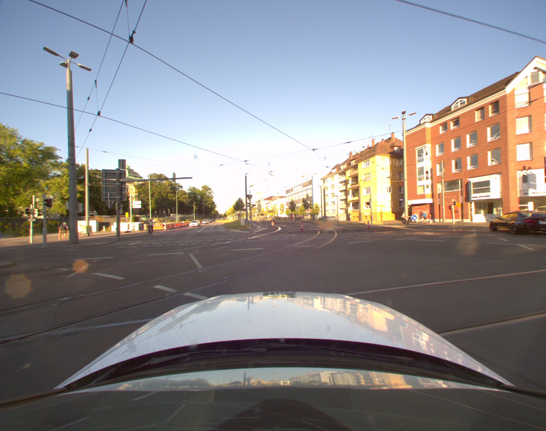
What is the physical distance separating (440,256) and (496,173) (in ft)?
105

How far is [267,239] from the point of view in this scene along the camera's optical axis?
13.9 m

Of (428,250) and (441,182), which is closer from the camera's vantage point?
(428,250)

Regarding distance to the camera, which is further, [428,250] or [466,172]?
[466,172]

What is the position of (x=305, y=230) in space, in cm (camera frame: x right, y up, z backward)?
(283, -161, -2044)

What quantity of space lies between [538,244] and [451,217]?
29.1 metres

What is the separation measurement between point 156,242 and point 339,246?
42.3ft

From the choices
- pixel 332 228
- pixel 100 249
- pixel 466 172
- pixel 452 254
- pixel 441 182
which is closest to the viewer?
pixel 452 254

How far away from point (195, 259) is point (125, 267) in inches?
86.2

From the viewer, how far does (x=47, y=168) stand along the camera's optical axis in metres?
45.2

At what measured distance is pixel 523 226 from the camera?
39.9 ft

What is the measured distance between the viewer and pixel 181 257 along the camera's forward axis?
8.13 metres

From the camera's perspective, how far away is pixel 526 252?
7.04 m

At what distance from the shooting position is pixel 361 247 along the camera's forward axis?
30.4ft

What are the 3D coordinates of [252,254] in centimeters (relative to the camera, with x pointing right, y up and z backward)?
(-103, -164, -851)

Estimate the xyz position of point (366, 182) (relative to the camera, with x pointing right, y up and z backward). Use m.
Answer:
(22.12, 7.81, -50.63)

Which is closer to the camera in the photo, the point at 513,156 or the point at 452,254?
the point at 452,254

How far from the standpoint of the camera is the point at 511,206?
84.3 ft

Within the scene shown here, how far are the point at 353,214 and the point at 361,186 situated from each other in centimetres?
765

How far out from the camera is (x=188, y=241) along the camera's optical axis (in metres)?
14.2

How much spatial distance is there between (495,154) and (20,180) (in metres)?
84.4

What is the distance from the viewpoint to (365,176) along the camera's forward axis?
1945 inches

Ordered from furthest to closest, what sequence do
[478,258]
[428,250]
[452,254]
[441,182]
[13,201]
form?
[13,201]
[441,182]
[428,250]
[452,254]
[478,258]
